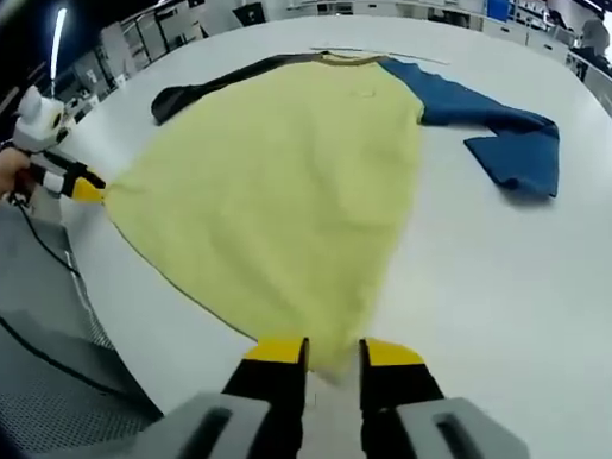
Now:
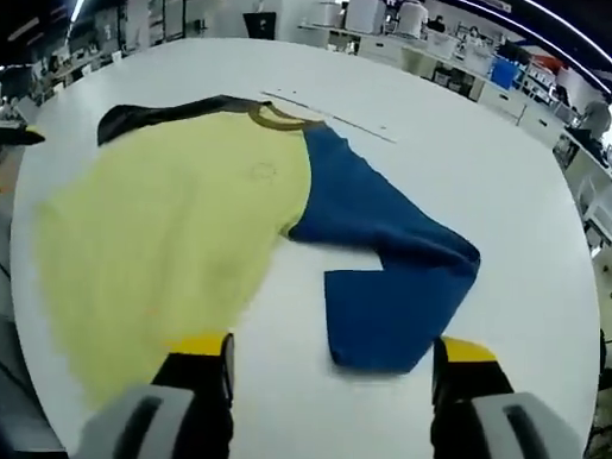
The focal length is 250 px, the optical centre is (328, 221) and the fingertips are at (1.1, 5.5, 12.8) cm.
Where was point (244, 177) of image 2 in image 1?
[349, 98]
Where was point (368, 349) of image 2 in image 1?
[525, 176]
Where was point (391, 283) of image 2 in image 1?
[510, 141]
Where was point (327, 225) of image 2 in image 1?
[446, 113]
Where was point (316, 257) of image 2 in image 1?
[450, 133]
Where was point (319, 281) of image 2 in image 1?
[462, 146]
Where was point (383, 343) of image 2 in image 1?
[530, 174]
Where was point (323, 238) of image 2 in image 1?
[449, 121]
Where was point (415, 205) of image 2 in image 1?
[492, 99]
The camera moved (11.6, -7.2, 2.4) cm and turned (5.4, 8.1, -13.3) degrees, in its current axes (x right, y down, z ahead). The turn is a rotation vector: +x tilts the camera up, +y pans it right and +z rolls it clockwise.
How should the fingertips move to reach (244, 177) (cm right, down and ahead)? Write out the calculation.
In image 1: (349, 98)
Lens distortion: too large to triangulate
Depth ≈ 26.9 cm
Right of the camera ≈ -9.6 cm
Down from the camera ≈ -5.0 cm
Offset = (right, down, depth) - fingertips = (-9.6, -5.0, 26.9) - (1.1, 5.5, 12.8) = (-10.7, -10.5, 14.1) cm
Is that point where the fingertips would close? no
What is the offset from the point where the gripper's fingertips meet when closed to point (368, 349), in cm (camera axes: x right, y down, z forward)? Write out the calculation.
In image 1: (525, 176)
Lens distortion: too large to triangulate
Depth ≈ 16.1 cm
Right of the camera ≈ 2.9 cm
Down from the camera ≈ 9.1 cm
Offset = (right, down, depth) - fingertips = (2.9, 9.1, 16.1) - (1.1, 5.5, 12.8) = (1.8, 3.6, 3.3) cm
Is that point where the fingertips would close? no
